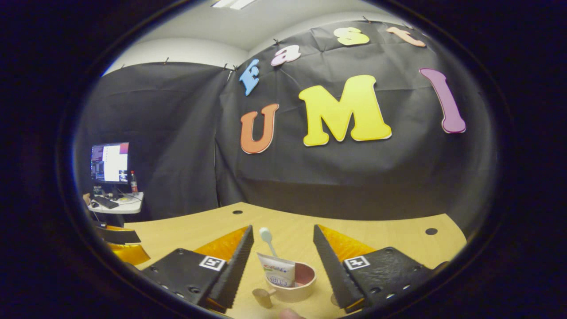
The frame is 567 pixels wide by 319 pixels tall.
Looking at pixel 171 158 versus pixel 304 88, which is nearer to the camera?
pixel 304 88

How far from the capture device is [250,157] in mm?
847

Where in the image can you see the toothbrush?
(267, 235)

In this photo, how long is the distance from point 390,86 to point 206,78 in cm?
156.6

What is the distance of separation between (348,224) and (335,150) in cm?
32.3

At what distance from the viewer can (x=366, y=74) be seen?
1.342 ft

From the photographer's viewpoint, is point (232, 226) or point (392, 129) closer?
point (392, 129)

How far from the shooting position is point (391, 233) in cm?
30.3

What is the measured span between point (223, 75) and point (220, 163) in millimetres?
1131

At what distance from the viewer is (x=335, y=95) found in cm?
51.5

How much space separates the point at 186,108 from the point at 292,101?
3.234ft

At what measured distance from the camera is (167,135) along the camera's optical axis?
855 mm

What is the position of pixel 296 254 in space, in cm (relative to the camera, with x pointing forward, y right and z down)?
(31.8, 3.4, 27.9)

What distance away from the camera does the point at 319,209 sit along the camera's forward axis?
557 millimetres

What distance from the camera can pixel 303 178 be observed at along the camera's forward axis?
59.7cm

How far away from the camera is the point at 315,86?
0.579m

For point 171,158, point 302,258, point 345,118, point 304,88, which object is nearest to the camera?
point 302,258

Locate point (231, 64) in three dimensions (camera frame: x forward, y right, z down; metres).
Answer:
(1.216, -0.636, -1.368)

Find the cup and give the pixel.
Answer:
[297, 282]
